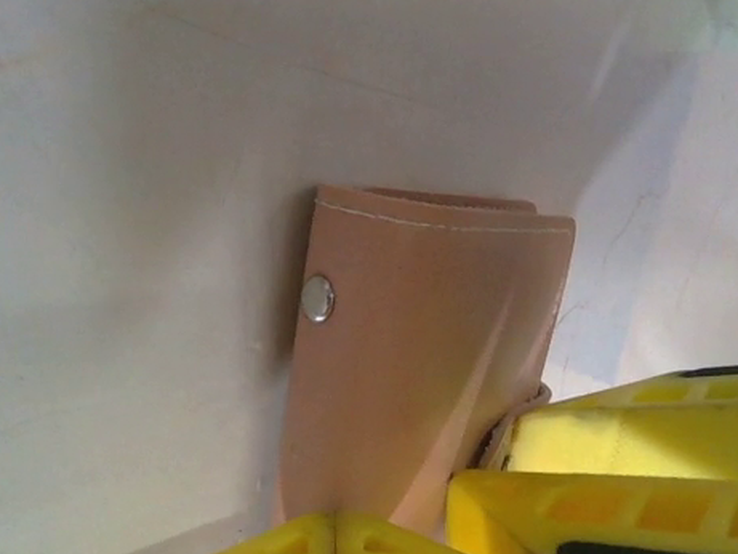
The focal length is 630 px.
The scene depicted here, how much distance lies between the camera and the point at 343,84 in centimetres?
9.5

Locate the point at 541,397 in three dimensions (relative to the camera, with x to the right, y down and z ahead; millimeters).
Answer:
(38, 27, 142)

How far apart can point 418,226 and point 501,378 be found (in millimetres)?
47

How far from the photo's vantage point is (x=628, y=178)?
20.2 centimetres

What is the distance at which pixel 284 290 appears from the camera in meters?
0.10

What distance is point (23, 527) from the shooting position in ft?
0.23

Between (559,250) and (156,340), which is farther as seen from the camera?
(559,250)

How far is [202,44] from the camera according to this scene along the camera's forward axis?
0.07 m

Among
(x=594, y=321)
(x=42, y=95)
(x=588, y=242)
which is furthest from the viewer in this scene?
(x=594, y=321)

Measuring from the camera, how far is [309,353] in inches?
3.57

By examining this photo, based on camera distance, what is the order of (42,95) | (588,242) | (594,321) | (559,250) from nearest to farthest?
(42,95), (559,250), (588,242), (594,321)

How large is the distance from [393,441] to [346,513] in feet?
0.04

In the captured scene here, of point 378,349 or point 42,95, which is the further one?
point 378,349

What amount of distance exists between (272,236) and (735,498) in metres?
0.07

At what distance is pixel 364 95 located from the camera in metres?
0.10

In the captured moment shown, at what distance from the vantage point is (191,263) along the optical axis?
8.0 cm

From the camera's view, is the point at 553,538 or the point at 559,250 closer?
the point at 553,538

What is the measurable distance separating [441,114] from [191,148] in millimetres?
54

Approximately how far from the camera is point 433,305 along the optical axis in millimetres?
93

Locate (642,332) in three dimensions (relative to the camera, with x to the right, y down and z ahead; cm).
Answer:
(11.0, 2.3, 26.1)

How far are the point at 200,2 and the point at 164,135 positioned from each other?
0.63 inches

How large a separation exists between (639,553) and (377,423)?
37mm

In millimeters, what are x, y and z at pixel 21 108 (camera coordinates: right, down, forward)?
(-34, -17, 61)
